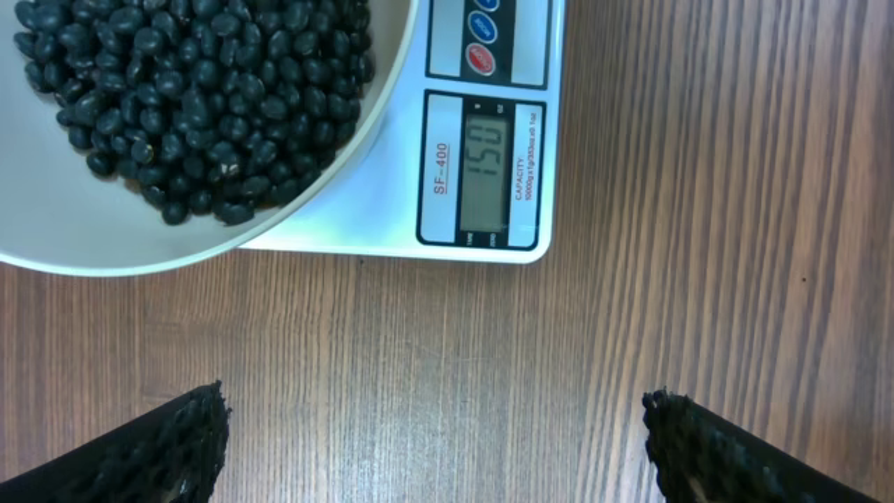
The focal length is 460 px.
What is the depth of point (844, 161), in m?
0.225
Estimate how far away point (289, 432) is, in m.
0.220
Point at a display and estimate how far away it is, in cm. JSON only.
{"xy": [482, 211], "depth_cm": 20.2}
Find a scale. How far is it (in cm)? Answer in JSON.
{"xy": [444, 197], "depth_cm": 19.9}
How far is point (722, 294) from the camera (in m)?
0.225
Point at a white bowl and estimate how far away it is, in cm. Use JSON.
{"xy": [81, 229], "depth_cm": 14.5}
